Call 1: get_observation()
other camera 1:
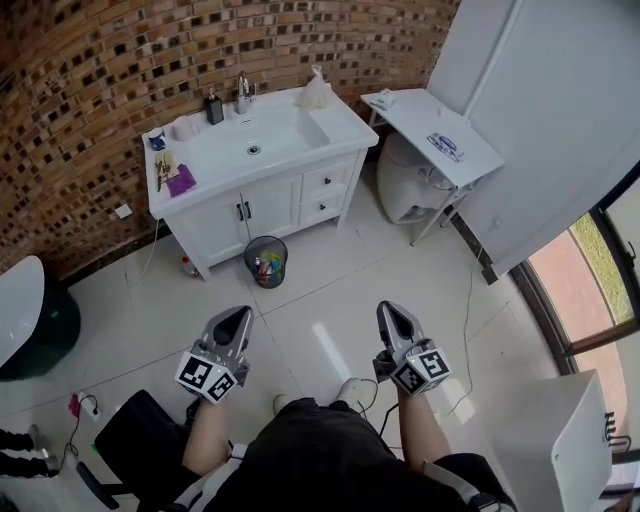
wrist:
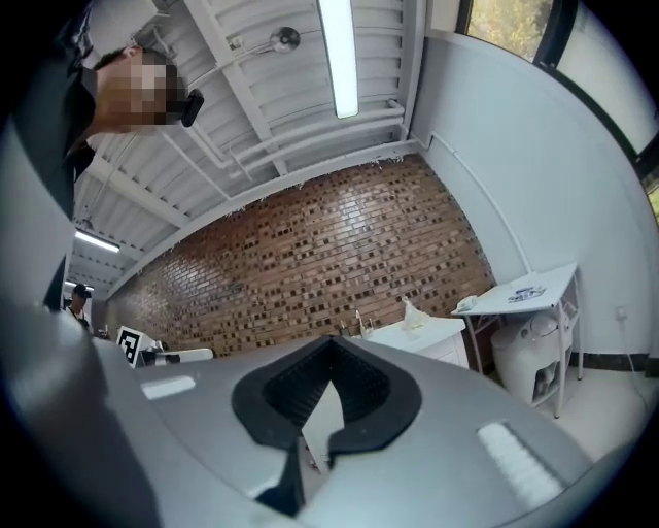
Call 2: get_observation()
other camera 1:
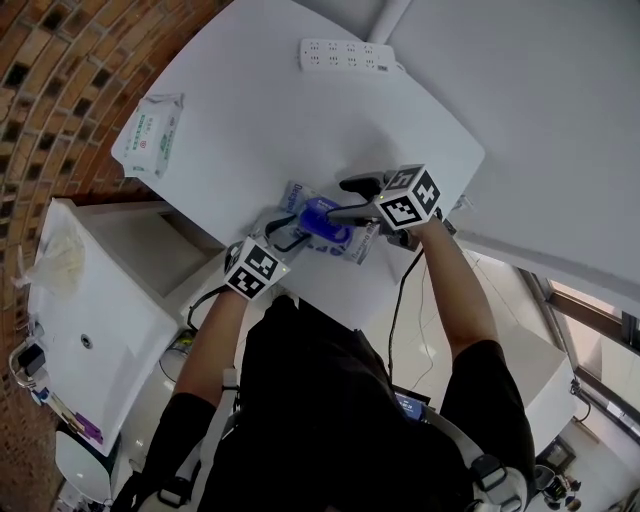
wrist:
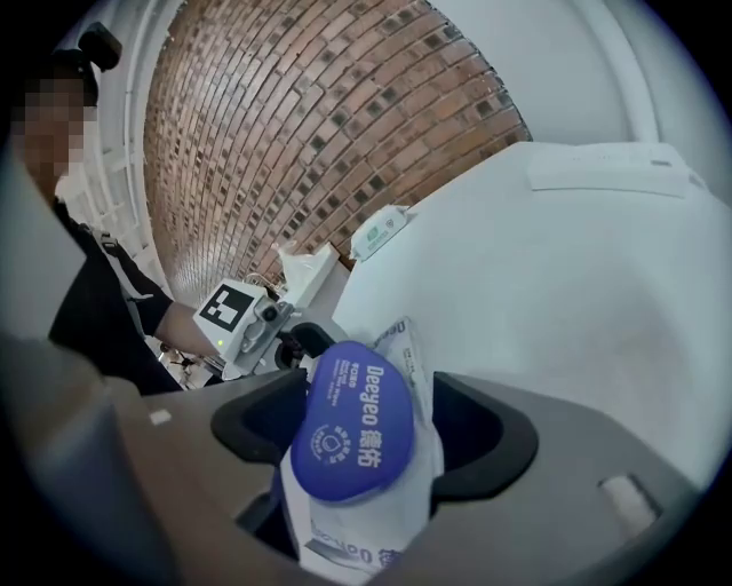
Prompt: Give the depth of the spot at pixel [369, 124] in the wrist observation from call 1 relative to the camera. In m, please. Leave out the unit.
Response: 1.29

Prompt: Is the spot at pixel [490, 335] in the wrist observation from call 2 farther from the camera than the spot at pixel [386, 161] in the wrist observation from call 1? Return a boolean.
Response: False

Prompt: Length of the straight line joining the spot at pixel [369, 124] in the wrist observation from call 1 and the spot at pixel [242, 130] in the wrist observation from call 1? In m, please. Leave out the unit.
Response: 1.32

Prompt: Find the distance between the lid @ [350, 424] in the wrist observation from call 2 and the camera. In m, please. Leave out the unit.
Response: 0.07

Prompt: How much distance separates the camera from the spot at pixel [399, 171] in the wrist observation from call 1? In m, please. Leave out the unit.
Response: 1.51

